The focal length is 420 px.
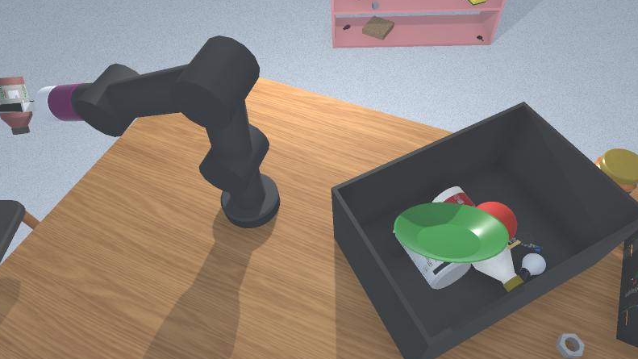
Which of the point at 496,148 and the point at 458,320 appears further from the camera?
the point at 496,148

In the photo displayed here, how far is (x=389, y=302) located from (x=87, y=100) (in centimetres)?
56.4

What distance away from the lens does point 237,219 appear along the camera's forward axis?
0.778 meters

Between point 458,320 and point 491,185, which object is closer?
point 458,320

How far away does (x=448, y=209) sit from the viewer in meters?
0.662

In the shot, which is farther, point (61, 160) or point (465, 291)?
point (61, 160)

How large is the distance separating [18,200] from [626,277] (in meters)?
2.078

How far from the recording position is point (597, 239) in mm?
686

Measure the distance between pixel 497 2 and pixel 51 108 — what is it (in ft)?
6.533

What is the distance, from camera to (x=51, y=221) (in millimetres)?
838

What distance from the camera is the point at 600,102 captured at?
1887mm

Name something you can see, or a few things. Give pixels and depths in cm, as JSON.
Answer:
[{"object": "bottle", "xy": [10, 95], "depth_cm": 82.1}, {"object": "key", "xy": [522, 239], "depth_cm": 69.1}, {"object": "nut", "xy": [574, 341], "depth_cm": 64.5}, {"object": "bulb", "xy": [531, 265], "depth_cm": 69.3}]

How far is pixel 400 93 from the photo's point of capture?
199.5 cm

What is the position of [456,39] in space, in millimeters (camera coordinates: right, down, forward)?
(732, -743, 2179)

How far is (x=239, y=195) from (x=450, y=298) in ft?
1.332

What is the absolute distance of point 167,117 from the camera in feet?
3.230

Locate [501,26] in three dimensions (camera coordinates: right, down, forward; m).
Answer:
(0.996, -0.836, 2.241)

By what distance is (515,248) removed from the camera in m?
0.745
